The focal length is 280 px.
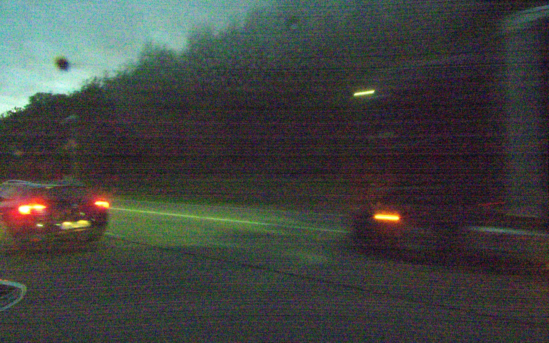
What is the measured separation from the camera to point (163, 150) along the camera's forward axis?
37475 mm

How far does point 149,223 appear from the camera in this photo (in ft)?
32.0

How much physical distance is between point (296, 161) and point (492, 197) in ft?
64.5

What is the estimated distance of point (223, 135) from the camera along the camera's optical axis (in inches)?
1185

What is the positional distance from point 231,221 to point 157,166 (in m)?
28.7

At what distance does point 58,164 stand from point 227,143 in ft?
125

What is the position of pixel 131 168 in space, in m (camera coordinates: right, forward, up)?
(-19.54, 38.16, 1.06)

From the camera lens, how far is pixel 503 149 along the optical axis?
4.39 m

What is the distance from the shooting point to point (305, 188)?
1851 cm

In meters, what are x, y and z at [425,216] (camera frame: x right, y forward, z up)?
(2.65, 4.94, -0.67)

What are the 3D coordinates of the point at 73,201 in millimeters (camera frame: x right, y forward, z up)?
(-3521, 4910, -418)

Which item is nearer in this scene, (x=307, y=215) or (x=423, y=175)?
(x=423, y=175)

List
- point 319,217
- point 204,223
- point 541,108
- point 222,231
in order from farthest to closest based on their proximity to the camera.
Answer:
point 319,217
point 204,223
point 222,231
point 541,108

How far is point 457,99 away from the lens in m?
4.82

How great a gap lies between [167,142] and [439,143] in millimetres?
36716

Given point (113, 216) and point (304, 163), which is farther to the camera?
point (304, 163)

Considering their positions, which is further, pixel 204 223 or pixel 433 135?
pixel 204 223

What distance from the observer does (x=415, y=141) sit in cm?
522

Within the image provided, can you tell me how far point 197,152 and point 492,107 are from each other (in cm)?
3001

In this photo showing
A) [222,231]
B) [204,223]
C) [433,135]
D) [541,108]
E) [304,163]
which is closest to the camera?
[541,108]

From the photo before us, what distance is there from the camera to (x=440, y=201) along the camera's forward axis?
4817mm

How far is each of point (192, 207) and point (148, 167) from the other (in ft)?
75.5

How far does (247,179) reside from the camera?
79.7ft
